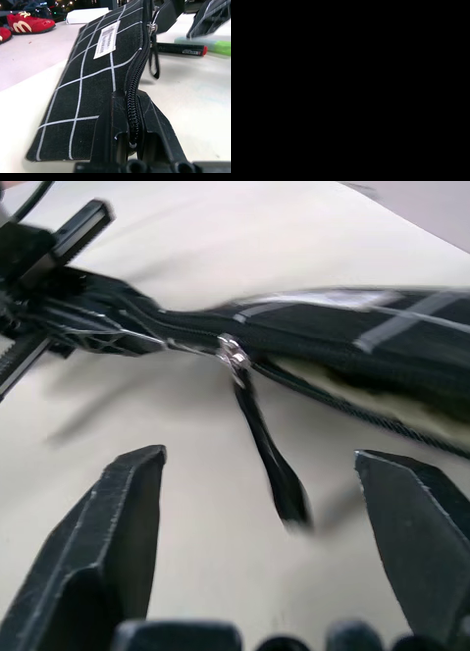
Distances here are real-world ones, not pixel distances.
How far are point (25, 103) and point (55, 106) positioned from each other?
0.252 feet

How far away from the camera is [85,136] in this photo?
0.103 meters

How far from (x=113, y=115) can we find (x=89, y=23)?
0.616ft

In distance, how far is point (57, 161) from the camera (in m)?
0.111

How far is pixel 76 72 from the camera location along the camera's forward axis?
6.12 inches

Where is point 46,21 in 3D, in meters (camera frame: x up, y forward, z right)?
(0.243, 0.531, -0.257)

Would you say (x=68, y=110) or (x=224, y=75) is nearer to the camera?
(x=68, y=110)

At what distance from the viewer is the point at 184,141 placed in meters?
0.117

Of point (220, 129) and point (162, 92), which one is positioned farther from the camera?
point (162, 92)

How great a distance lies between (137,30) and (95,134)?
0.106m

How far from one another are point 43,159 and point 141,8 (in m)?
0.171

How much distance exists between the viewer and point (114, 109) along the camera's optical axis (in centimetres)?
7.0

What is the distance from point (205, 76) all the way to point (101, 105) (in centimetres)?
15.7

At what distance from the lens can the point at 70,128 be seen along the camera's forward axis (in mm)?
111

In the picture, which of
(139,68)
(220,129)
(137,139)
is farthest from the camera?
(220,129)

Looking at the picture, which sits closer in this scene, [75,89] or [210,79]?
[75,89]

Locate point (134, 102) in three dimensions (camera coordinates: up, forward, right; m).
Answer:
(-0.008, 0.071, 0.009)

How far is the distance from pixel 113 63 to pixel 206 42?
0.768 feet

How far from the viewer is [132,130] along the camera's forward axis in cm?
6.5

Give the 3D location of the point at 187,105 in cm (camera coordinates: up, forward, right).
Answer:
(-2.1, 15.0, 7.6)

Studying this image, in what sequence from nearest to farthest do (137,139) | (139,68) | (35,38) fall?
(137,139) → (139,68) → (35,38)

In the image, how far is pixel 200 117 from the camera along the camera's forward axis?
0.136 m

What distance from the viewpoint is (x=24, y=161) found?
0.116 metres
